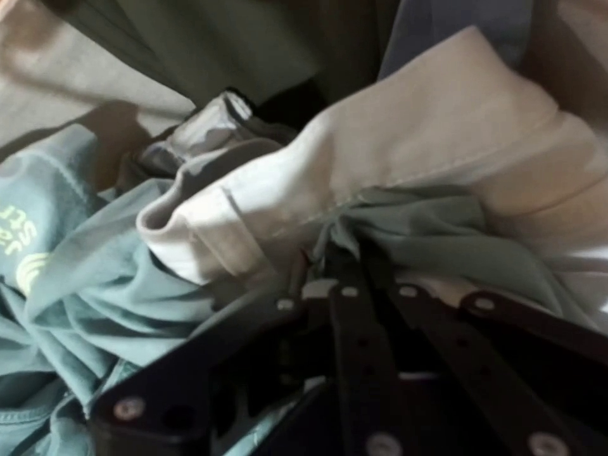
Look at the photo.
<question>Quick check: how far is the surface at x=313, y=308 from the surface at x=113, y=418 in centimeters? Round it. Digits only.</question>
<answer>6</answer>
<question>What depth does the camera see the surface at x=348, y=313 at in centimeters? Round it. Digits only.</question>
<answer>11</answer>
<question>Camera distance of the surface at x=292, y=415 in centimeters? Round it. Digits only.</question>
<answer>9</answer>
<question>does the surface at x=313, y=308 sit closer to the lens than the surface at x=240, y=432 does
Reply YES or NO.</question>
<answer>NO.</answer>
